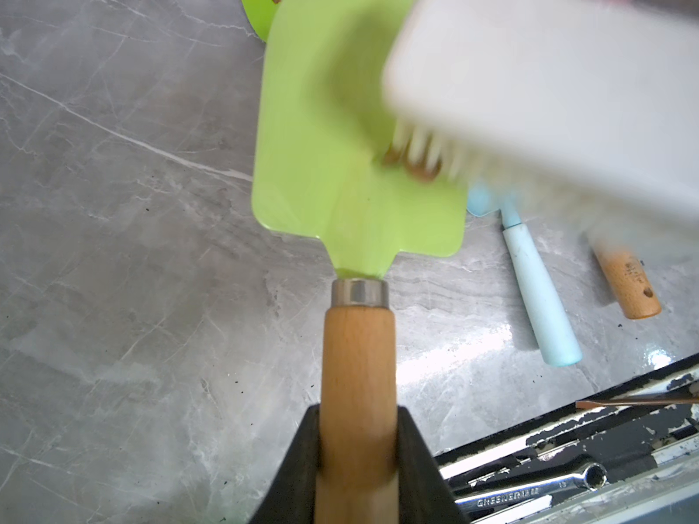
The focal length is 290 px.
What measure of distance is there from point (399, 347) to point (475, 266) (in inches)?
3.47

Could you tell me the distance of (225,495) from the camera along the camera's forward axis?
24.7cm

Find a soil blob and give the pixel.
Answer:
(414,169)

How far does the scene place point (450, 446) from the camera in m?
0.242

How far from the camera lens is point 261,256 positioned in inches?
9.64

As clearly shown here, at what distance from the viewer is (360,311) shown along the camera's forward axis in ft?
0.266

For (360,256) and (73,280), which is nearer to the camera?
(360,256)

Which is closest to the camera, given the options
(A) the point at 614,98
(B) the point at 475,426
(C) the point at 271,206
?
(A) the point at 614,98

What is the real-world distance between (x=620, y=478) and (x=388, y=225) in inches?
12.11

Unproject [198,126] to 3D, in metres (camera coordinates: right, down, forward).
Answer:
(-0.125, -0.106, 0.246)

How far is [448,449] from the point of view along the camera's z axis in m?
0.242

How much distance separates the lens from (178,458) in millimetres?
248

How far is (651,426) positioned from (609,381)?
0.048 metres

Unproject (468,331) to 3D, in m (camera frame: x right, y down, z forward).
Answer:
(0.099, 0.053, 0.241)

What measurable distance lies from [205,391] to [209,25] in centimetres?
28.6

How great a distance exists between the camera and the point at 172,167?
0.809ft

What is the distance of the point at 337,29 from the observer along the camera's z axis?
9.0cm

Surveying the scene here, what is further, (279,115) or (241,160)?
(241,160)

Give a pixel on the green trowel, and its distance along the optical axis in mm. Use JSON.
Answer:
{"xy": [324, 135], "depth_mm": 91}
